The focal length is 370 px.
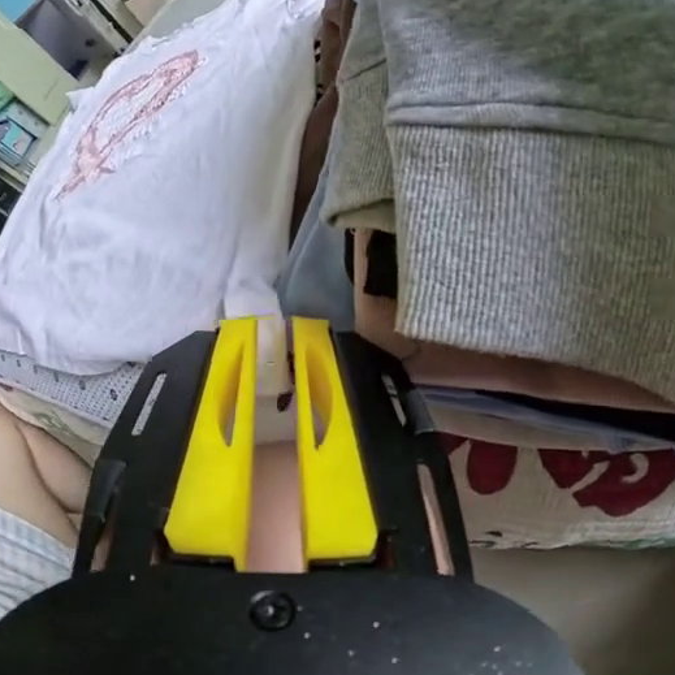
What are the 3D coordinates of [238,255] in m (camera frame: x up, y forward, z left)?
(0.055, 0.234, 0.065)

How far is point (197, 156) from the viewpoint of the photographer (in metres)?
0.296

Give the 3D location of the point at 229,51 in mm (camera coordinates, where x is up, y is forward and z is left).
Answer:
(363, 367, 121)

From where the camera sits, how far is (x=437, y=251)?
9.8 cm

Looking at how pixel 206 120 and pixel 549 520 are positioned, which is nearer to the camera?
pixel 549 520

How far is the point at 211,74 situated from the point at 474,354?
1.447 ft

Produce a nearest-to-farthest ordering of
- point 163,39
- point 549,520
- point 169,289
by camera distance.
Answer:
point 549,520 < point 169,289 < point 163,39

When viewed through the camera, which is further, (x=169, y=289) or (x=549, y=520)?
(x=169, y=289)

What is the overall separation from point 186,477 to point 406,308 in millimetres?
71

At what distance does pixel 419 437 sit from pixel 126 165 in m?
0.421

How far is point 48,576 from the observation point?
0.928ft

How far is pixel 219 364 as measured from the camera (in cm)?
9.4

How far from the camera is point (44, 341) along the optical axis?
29.0cm

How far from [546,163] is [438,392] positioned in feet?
0.324

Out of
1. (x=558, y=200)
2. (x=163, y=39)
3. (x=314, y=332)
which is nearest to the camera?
(x=558, y=200)

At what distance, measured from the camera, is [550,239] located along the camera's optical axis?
8.8cm

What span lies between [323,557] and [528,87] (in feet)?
0.390

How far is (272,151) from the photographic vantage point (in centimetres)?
26.3

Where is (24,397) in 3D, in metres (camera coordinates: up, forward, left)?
(-0.076, 0.335, 0.375)

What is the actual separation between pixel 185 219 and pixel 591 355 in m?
0.281

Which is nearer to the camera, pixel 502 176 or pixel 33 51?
pixel 502 176

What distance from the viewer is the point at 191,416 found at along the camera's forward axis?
0.079 metres

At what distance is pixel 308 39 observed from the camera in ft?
1.052
